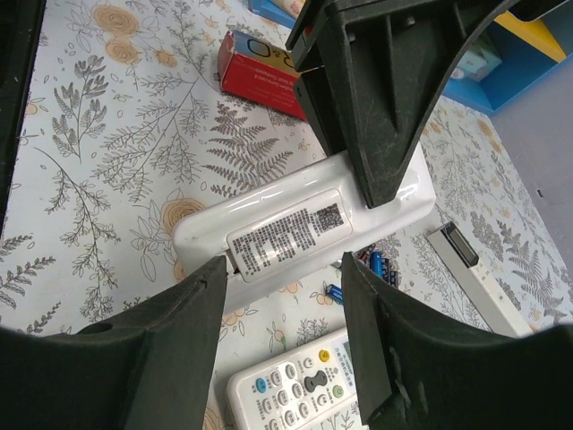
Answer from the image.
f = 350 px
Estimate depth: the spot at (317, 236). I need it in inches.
6.3 in
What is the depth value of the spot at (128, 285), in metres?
0.231 m
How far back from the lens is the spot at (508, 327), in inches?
14.6 in
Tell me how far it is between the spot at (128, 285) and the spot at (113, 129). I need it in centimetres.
12.8 cm
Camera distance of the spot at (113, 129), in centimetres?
27.7 cm
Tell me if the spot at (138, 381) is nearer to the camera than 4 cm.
nope
